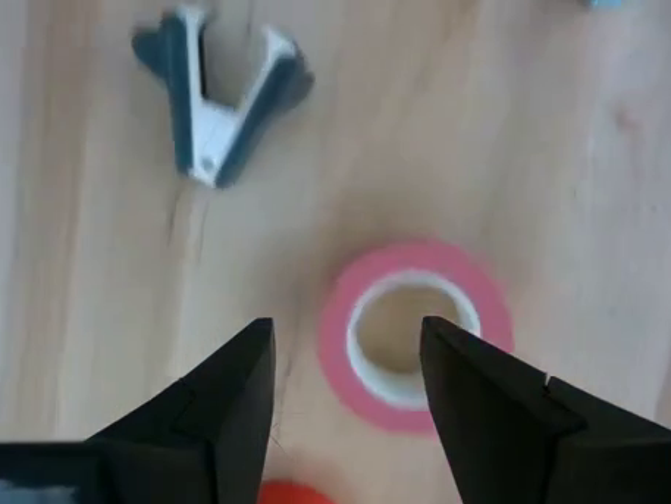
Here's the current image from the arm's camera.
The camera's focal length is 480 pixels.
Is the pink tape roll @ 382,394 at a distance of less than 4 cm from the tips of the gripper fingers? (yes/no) no
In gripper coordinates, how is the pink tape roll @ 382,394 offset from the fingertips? right by 1.1 cm, down by 3.8 cm, forward by 3.4 cm
